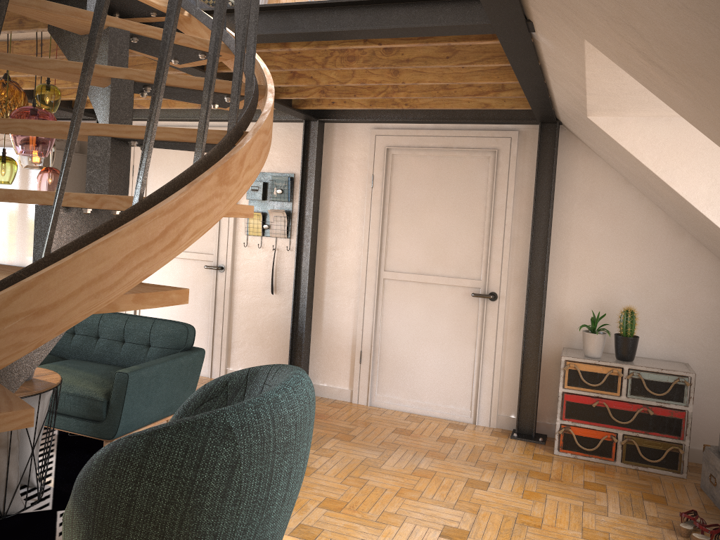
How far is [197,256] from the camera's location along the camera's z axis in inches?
228

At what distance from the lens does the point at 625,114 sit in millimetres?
3281

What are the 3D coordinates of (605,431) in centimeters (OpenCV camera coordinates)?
(179, 137, 454)

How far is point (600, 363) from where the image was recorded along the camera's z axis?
4.23 metres

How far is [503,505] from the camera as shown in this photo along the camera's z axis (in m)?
3.49

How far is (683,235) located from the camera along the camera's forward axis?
4393 mm

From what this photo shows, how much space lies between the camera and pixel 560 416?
14.2 ft

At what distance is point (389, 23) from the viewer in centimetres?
270

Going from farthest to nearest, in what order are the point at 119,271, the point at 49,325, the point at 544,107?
the point at 544,107
the point at 119,271
the point at 49,325

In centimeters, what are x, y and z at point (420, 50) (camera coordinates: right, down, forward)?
(32, -102, 330)

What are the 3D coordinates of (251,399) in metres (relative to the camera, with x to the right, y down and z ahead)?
(-0.36, 0.51, 2.04)

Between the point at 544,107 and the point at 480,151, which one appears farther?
the point at 480,151

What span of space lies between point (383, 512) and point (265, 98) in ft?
7.42

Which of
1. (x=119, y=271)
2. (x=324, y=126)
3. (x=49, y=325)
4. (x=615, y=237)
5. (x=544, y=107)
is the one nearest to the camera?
(x=49, y=325)

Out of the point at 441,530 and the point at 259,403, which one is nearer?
the point at 259,403

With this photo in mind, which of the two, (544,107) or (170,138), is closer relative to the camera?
(170,138)

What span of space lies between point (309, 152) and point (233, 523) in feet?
12.2

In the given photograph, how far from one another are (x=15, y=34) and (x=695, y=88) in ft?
12.0

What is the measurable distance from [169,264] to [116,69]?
3921 mm

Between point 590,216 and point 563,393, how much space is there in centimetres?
133

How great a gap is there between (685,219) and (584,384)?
50.4 inches

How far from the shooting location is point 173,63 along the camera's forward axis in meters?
2.81

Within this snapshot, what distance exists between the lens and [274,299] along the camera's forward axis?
5528 millimetres
